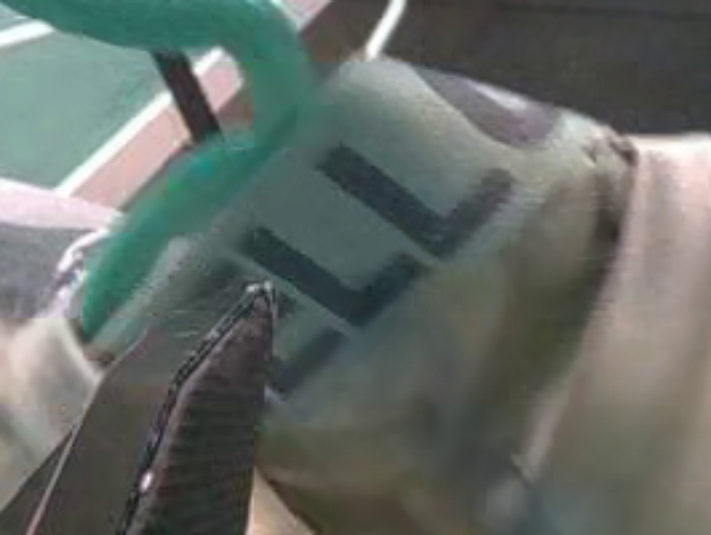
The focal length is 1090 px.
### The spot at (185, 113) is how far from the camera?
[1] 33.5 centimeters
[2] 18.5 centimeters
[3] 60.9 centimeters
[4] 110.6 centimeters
[3] 60.9 centimeters

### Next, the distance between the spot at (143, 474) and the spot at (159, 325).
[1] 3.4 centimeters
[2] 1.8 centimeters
[2] 1.8 centimeters

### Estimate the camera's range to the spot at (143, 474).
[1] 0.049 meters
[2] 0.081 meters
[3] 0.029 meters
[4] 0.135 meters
[2] 0.081 meters

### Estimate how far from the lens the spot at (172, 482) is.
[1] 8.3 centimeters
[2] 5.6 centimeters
[1] 8.3 centimeters

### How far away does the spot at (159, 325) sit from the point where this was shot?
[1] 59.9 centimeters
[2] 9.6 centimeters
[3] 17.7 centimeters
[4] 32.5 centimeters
[2] 9.6 centimeters

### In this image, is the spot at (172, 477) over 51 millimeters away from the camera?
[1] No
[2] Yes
[2] Yes

